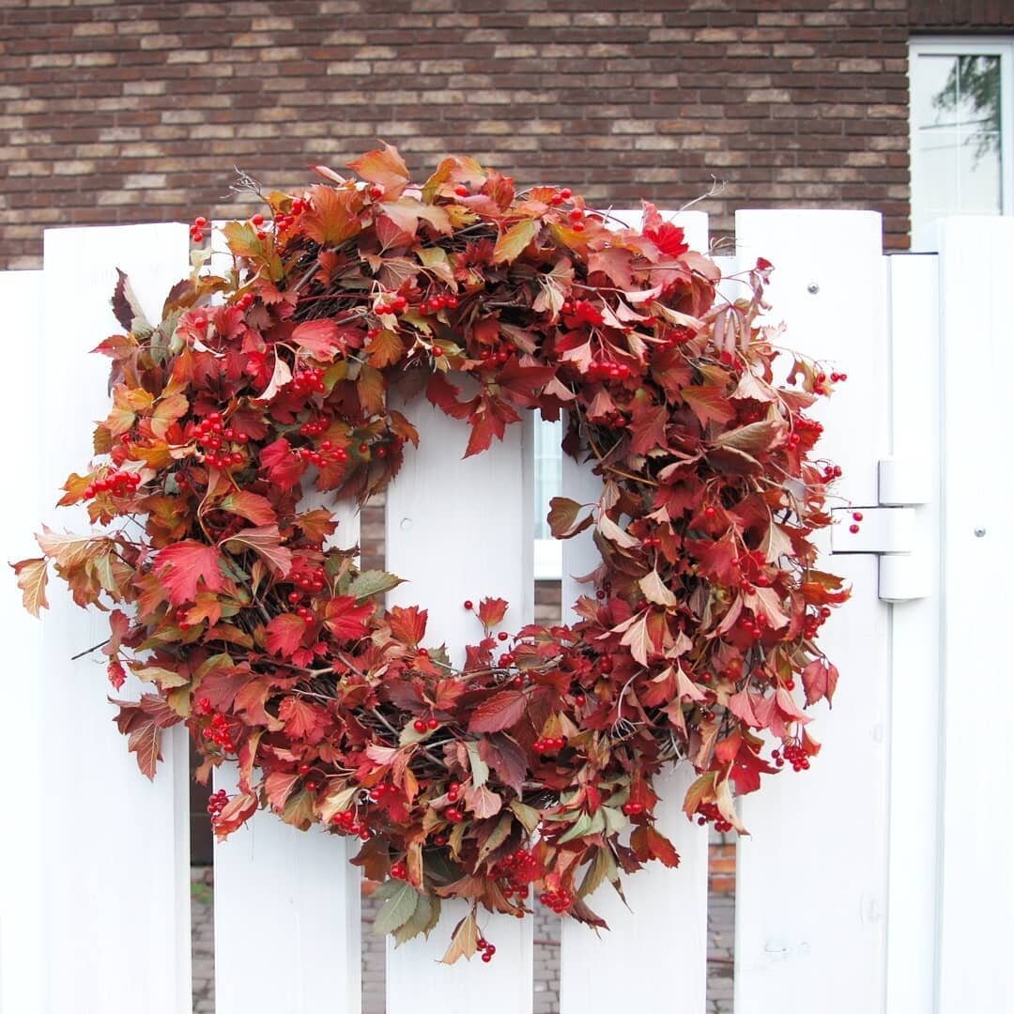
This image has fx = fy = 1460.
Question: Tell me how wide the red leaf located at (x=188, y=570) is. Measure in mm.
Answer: Looks like 46 millimetres.

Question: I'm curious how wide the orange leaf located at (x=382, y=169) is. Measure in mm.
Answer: The orange leaf located at (x=382, y=169): about 39 millimetres.

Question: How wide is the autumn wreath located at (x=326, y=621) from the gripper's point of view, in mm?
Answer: The autumn wreath located at (x=326, y=621): about 587 millimetres.

